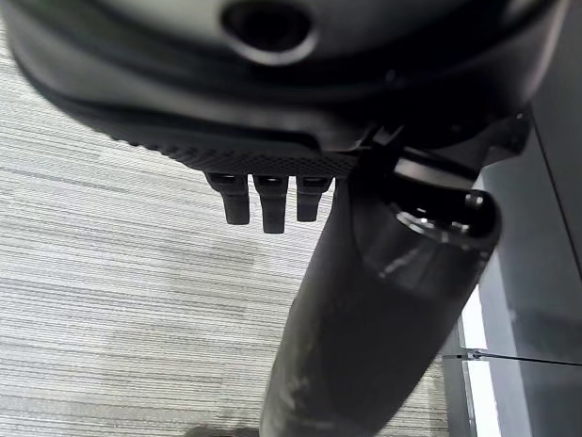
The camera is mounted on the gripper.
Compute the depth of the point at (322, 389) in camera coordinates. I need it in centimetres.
8.4 centimetres.
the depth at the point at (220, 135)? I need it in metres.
0.062 metres.
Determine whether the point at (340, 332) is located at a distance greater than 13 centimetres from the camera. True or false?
False.
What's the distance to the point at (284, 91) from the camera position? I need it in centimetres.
5.7 centimetres.
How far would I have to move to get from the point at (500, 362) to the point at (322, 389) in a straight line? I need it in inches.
23.4 inches.
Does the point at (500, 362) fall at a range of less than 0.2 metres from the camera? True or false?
False.
